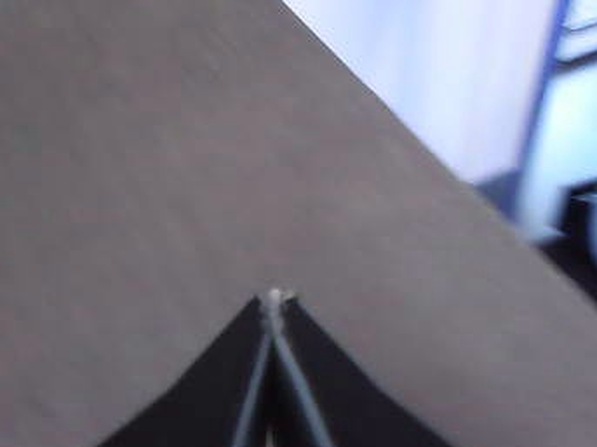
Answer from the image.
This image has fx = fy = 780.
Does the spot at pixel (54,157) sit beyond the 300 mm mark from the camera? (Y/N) Y
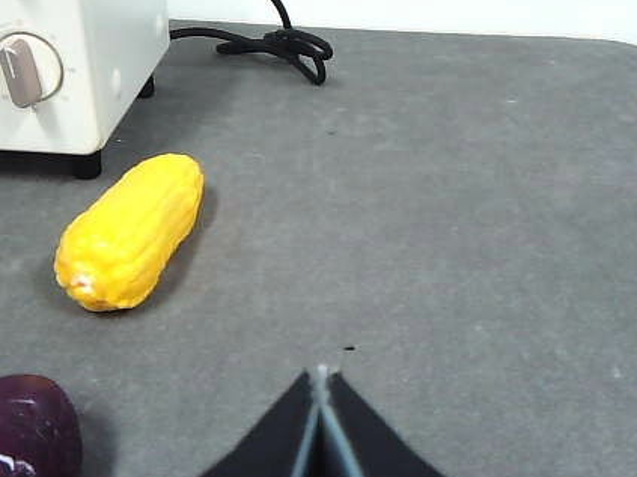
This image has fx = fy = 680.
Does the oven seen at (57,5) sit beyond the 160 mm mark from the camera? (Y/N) Y
